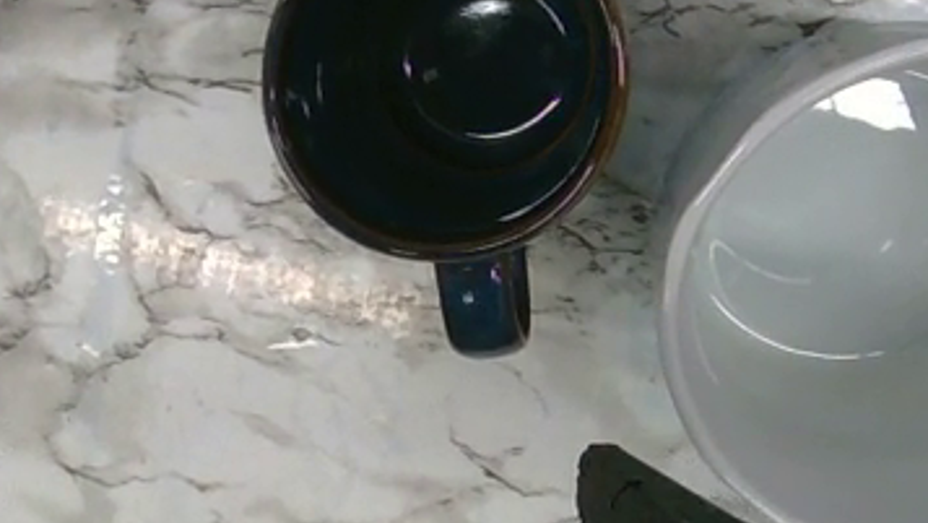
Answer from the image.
**Question:** If the two objects switched spots, which would shift right in the camera's view, the white mug at (x=905, y=212) or the dark blue mug at (x=445, y=58)?
**Answer:** the dark blue mug

**Question:** Treating the image as a 2D array with row 0 at the bottom, is the dark blue mug at (x=445, y=58) in a higher-numbered row than the white mug at (x=905, y=212)?
**Answer:** yes

**Question:** An arrow in the image starts at the dark blue mug at (x=445, y=58) and ends at the white mug at (x=905, y=212). Ignoring vertical movement, which way does it point, right or left?
**Answer:** right

